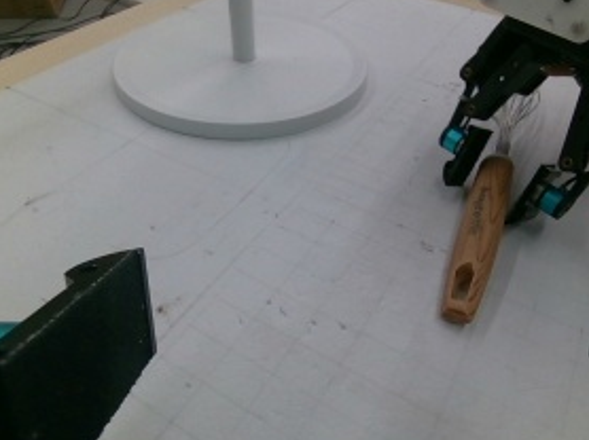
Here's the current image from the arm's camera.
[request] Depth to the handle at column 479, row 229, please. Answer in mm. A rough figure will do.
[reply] 249 mm
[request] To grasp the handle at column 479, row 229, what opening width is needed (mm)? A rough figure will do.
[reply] 21 mm
